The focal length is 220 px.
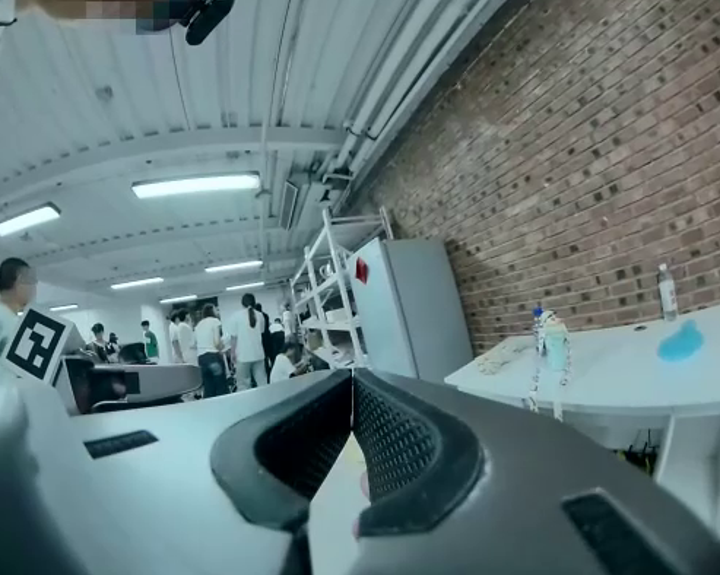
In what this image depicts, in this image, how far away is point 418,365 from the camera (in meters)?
1.218

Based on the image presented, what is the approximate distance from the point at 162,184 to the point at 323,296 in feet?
6.867

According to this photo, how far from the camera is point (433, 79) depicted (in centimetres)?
114.8

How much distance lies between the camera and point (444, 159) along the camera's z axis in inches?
52.77

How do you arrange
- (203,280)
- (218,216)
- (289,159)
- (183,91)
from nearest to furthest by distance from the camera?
(183,91) → (289,159) → (218,216) → (203,280)

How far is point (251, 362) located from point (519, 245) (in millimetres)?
3212

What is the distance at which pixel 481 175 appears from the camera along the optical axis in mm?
1142

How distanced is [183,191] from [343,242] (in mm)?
1659

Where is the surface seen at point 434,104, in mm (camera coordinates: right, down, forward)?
(555, -1305, 1243)

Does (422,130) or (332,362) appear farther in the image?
(332,362)

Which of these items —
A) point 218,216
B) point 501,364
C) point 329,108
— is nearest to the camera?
point 501,364

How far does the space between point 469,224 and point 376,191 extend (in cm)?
118.9

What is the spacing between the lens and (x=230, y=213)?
2.930 metres

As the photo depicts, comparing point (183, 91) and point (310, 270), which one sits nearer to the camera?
point (183, 91)

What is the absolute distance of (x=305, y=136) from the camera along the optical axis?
174.5 centimetres

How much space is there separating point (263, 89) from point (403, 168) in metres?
1.343

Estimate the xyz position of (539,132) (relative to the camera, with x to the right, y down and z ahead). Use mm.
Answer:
(902, -738, 761)

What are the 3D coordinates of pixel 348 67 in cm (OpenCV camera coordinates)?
(-7.7, -170.0, 124.0)

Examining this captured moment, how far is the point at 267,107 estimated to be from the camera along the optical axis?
125.1 cm

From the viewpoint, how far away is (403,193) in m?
1.810

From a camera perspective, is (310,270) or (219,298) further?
(219,298)

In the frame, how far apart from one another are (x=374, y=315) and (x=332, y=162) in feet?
5.193

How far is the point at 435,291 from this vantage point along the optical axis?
1360mm
